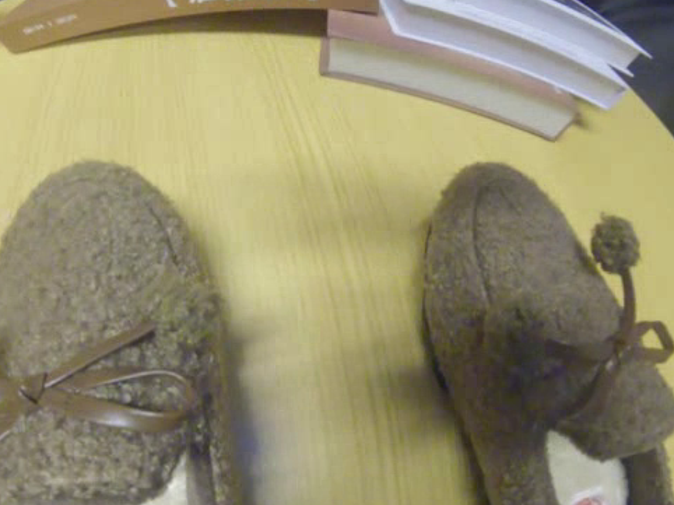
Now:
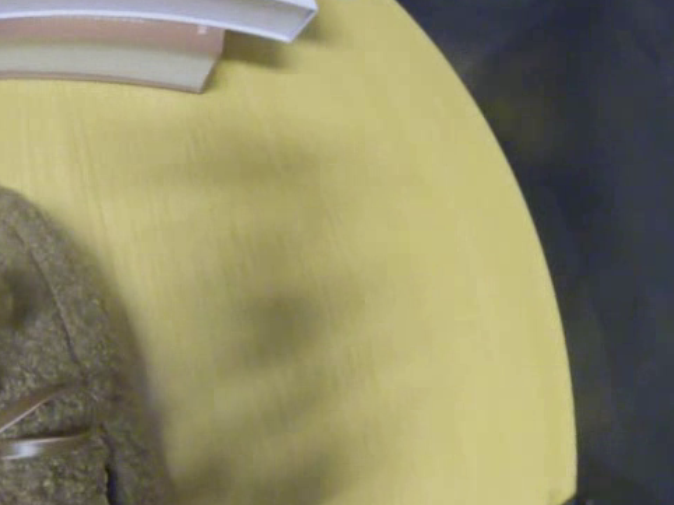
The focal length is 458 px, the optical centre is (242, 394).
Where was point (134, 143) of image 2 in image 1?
[541, 176]
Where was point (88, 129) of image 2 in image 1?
[506, 157]
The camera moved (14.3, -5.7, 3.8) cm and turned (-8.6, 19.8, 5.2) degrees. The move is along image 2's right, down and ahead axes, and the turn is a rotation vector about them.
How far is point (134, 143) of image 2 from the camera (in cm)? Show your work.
In image 1: (541, 176)
Lens distortion: too large to triangulate
Depth by eye ≈ 18.8 cm
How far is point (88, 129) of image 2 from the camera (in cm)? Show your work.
In image 1: (506, 157)
Lens distortion: too large to triangulate
Depth by eye ≈ 18.0 cm
